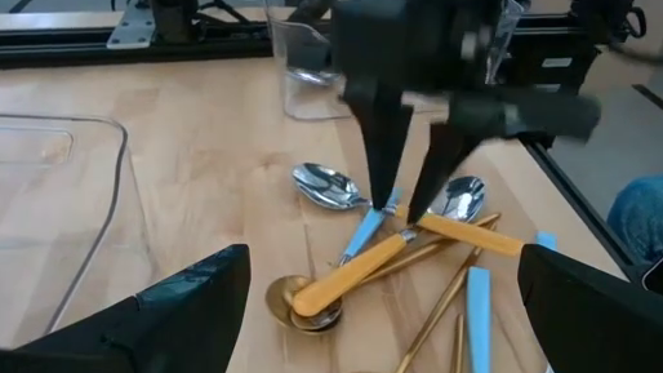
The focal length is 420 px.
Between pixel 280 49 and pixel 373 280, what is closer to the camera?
pixel 373 280

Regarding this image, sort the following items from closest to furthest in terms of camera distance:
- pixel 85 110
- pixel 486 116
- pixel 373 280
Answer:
pixel 486 116 < pixel 373 280 < pixel 85 110

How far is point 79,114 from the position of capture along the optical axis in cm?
45.4

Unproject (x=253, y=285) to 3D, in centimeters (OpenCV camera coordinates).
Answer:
(-5.4, 7.0, 29.3)

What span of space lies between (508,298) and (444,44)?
0.19m

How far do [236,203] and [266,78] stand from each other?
0.22 metres

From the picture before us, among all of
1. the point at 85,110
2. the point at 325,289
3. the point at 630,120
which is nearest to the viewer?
the point at 325,289

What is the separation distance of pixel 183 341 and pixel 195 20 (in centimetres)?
56.0

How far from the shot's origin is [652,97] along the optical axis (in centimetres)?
219.1

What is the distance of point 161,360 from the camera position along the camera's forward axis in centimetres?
6.6

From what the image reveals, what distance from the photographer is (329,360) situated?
0.25 meters

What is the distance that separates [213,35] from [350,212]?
0.36m

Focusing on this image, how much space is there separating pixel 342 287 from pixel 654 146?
2170 mm

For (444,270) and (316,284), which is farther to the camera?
(444,270)

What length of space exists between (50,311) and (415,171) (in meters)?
0.30

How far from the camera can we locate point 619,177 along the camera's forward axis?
5.520 feet

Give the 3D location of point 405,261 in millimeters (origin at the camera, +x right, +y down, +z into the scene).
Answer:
(55, 55, 305)

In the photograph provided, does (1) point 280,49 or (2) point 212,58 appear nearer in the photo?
(1) point 280,49

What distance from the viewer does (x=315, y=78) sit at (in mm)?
427

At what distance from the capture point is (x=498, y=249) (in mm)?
307

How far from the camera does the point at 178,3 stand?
52.2 cm

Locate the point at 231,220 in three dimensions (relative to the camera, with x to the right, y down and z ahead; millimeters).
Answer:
(-81, 27, 340)

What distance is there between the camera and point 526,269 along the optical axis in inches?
4.04
